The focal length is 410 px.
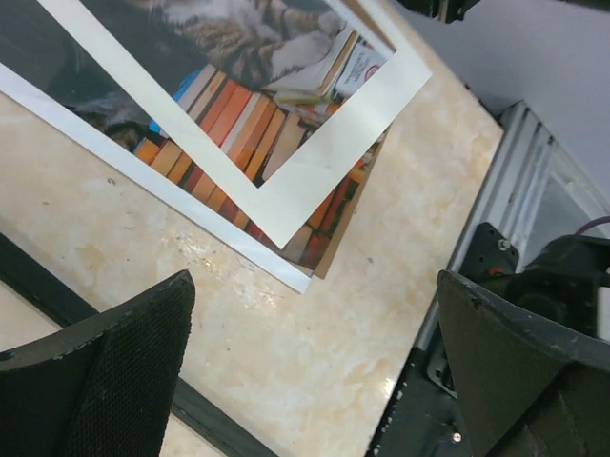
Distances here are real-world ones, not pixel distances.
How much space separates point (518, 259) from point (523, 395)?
454 millimetres

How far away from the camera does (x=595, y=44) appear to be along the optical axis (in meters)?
0.475

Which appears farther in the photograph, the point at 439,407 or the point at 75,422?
the point at 439,407

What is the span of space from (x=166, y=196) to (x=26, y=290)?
0.111 metres

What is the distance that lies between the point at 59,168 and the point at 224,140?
0.409 ft

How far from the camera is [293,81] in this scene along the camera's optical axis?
39.7 cm

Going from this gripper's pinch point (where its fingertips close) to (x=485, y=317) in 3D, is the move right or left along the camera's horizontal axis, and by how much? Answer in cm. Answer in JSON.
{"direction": "right", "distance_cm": 4.2}

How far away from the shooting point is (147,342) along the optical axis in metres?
0.108

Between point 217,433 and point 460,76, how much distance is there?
0.554 meters

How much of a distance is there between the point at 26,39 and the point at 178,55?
107 millimetres

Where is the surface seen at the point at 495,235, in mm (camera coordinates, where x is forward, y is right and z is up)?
(476, 223, -8)

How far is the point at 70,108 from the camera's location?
30.0 centimetres

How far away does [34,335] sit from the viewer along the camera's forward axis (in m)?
0.265

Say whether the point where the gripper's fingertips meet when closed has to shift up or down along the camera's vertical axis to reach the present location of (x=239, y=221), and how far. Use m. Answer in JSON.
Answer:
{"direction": "up", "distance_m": 0.025}

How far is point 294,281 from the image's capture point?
0.357 m

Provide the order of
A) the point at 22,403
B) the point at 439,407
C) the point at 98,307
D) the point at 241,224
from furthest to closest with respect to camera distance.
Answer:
the point at 439,407 → the point at 241,224 → the point at 98,307 → the point at 22,403

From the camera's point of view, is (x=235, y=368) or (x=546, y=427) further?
(x=235, y=368)

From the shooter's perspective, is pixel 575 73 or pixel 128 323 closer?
pixel 128 323

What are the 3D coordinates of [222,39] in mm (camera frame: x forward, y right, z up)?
(369, -74, 169)

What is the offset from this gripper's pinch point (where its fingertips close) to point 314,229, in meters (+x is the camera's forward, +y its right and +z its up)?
(0.226, 0.004, 0.018)

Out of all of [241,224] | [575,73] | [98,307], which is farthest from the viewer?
[575,73]

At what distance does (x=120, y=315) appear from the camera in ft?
0.332

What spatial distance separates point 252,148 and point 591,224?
49.5 centimetres

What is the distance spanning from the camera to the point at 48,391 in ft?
0.228

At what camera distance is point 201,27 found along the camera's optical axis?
1.187 feet

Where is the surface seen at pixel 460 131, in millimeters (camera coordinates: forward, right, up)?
(501, 192, 119)

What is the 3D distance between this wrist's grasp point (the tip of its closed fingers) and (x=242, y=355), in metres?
0.200
